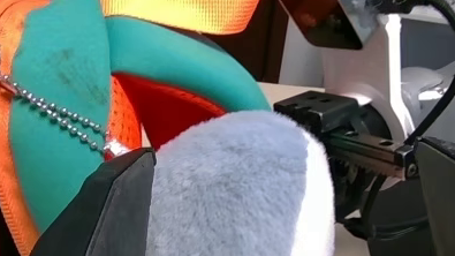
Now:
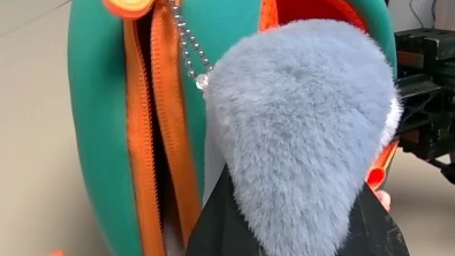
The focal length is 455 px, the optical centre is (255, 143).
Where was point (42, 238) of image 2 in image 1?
out of view
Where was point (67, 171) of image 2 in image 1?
out of view
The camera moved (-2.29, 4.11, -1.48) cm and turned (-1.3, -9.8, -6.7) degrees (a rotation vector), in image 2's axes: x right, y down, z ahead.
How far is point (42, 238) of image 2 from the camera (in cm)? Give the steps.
In image 1: out of view, so can't triangulate
Estimated depth ≈ 33.2 cm
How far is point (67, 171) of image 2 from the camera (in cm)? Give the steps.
In image 1: out of view, so can't triangulate
Estimated depth ≈ 39.6 cm
